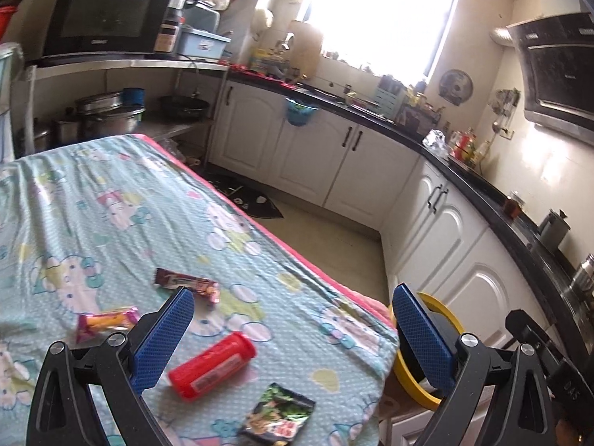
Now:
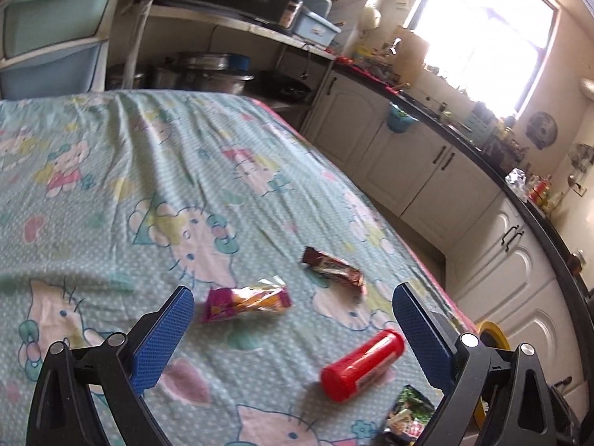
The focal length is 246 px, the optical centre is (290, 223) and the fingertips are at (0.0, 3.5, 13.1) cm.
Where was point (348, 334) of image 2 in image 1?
[198, 341]
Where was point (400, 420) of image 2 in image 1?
[260, 419]
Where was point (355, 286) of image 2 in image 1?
[203, 295]
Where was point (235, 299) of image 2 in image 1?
[89, 322]
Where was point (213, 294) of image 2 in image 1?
[79, 321]
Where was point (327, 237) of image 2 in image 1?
[181, 255]
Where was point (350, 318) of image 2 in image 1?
[202, 326]
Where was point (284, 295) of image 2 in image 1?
[131, 315]
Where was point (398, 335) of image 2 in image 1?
[243, 337]
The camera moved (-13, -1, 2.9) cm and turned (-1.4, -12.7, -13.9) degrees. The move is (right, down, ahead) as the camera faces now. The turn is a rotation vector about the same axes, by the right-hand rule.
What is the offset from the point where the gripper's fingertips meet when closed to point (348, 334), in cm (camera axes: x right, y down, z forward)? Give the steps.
In image 1: (198, 341)
Lens distortion: too large to triangulate
Depth by eye: about 22.3 cm
Right of the camera: about 5.8 cm
Down from the camera: about 11.1 cm
From the fingertips = (right, down, depth) - fingertips = (5.8, 11.1, 22.3) - (0.0, 3.5, 13.1) = (5.8, 7.6, 9.2) cm
Between the fingers? no
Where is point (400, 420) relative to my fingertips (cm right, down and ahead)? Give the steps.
In image 1: (260, 419)
Lens distortion: too large to triangulate
Depth by eye: about 15.5 cm
Right of the camera: about 10.3 cm
Down from the camera: about 18.4 cm
From the fingertips = (right, down, depth) - fingertips = (10.3, 18.4, 15.5) - (0.0, 3.5, 13.1) = (10.3, 14.9, 2.4) cm
Between the fingers? no
